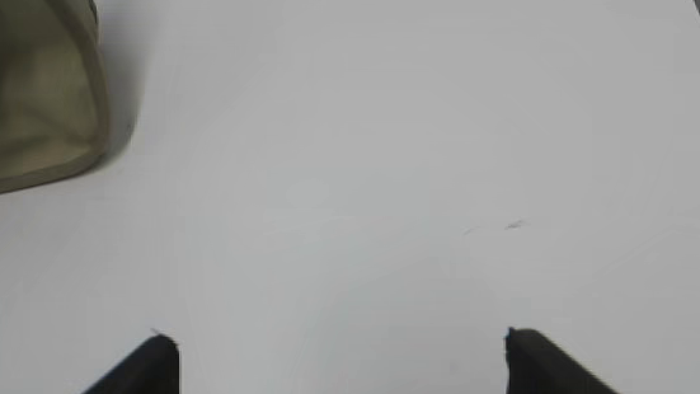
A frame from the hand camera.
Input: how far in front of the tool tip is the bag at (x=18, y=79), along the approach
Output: approx. 341 mm
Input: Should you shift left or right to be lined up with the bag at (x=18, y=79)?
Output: left
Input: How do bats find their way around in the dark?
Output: Many bats make high-pitched calls and listen for the echoes.
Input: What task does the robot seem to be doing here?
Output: Unclear; the open gripper is over a mostly bare surface
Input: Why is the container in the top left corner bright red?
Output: It isn't red; it's olive-brown
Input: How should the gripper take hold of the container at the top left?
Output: Pinch its raised rim gently
